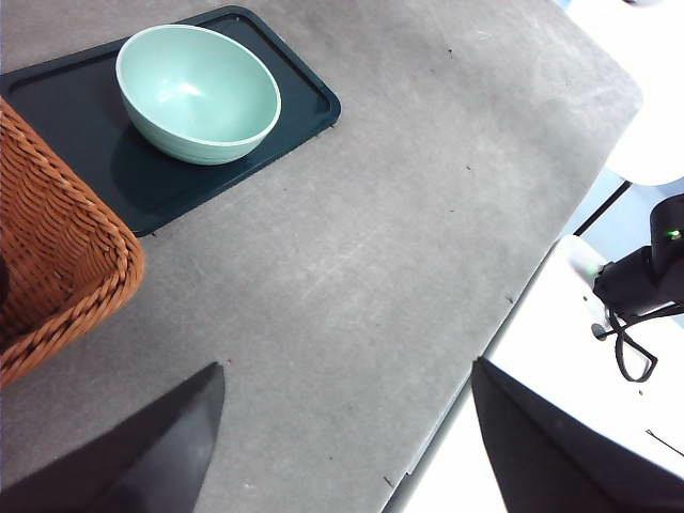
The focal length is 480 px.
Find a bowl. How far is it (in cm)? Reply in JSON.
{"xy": [200, 96], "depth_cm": 43.1}
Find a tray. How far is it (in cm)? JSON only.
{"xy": [67, 96], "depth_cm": 38.5}
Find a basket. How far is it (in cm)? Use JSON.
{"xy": [75, 261], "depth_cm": 30.3}
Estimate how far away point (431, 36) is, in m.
0.64
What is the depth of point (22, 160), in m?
0.29
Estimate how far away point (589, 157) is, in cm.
66.3
